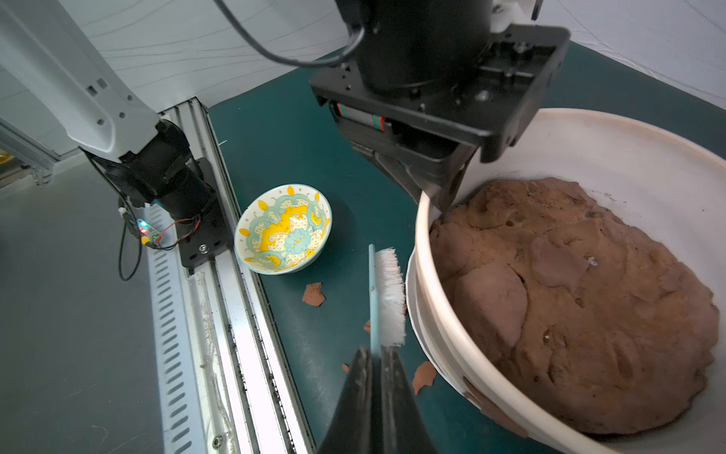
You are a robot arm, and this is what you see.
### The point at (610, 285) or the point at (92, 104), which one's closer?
point at (610, 285)

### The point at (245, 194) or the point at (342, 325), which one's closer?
point at (342, 325)

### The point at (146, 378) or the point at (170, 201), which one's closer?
point at (146, 378)

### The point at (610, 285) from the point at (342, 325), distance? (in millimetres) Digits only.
254

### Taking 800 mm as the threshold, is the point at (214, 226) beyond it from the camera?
no

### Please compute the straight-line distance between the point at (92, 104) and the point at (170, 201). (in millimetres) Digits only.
143

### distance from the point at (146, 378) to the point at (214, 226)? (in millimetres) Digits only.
195

